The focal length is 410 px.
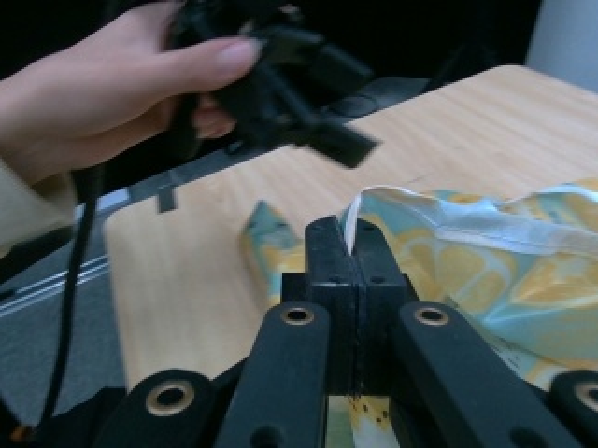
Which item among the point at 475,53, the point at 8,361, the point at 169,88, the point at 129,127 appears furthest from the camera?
the point at 475,53

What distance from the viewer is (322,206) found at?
0.415 meters

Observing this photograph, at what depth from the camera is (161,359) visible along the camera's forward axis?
0.314 metres

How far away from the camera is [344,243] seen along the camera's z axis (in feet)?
0.331

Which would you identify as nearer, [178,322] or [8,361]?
[178,322]

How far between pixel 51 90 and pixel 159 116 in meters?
0.067

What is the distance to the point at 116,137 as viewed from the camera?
0.248 meters

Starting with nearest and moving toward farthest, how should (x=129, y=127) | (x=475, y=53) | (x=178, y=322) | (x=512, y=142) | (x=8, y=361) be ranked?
(x=129, y=127)
(x=178, y=322)
(x=512, y=142)
(x=8, y=361)
(x=475, y=53)

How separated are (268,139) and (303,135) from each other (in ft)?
0.061

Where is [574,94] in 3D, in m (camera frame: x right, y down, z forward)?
(0.346, -0.163, 0.501)

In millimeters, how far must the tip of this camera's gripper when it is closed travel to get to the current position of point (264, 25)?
183

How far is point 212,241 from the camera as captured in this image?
0.402 metres

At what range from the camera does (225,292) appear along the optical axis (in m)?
0.352

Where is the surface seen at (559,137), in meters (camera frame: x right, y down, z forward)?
(0.288, -0.096, 0.442)

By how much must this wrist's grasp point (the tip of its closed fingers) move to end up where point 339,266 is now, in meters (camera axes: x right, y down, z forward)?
(-0.002, 0.003, -0.025)

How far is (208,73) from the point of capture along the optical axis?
19.9 cm

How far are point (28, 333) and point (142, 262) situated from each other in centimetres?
104.3

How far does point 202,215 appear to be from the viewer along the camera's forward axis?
0.433m

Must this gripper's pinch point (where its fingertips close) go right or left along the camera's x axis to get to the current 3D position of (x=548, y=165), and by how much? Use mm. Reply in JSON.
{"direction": "right", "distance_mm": 246}

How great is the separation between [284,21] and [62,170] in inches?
6.65

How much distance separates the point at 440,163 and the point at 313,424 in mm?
429

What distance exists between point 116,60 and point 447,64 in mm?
1475

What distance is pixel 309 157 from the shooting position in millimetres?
483

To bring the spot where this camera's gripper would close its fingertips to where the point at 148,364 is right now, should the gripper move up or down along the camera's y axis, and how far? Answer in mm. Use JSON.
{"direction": "down", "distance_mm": 102}

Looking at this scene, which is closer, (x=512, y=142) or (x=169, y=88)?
(x=169, y=88)

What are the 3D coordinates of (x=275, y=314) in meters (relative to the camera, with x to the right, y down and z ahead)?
(-0.004, 0.016, 0.071)

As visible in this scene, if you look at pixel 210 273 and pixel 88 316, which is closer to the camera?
pixel 210 273
